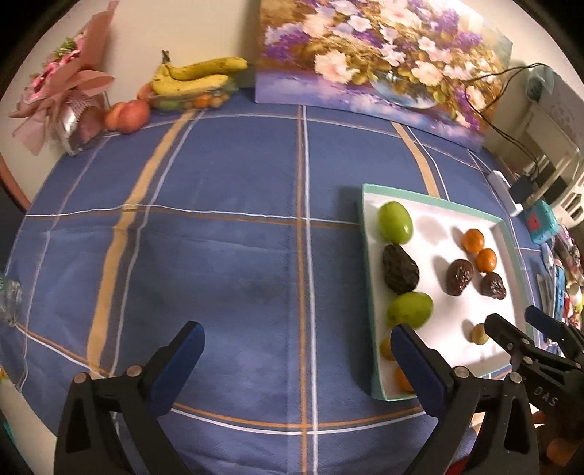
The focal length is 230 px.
The real-world distance between the surface at column 363, row 218 and the surface at column 246, row 258 is approximately 12.8 centimeters.
The camera is separated from the wide cloth-covered worktop at pixel column 218, row 263 by 21.4 centimeters.
The camera is separated from the surface at column 420, row 392 by 6.9 centimeters.
Of the pair the surface at column 474, row 317 and the surface at column 452, row 235, the one farther out is the surface at column 452, row 235.
From the camera's viewpoint, the closer of the surface at column 266, row 382 and the surface at column 246, row 258 is the surface at column 266, row 382.
Seen from the camera, the surface at column 274, row 230 lies at a depth of 23.7 centimeters.
